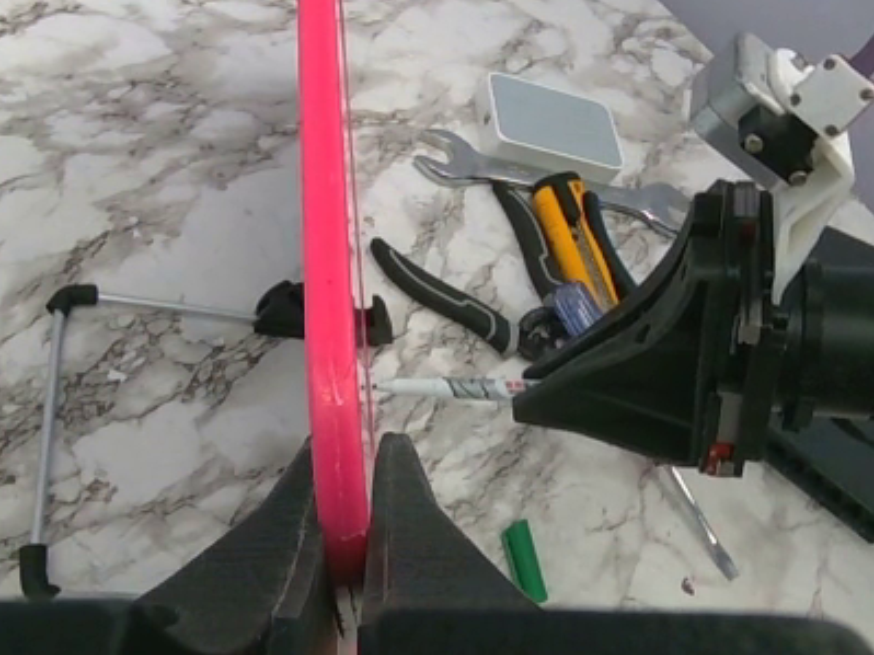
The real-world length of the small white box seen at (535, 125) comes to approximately 10.7 cm.
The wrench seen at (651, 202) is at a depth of 63.1 cm.
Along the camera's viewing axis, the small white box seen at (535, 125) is 59.5 cm out.
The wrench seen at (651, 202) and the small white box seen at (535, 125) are 10.9 cm apart.
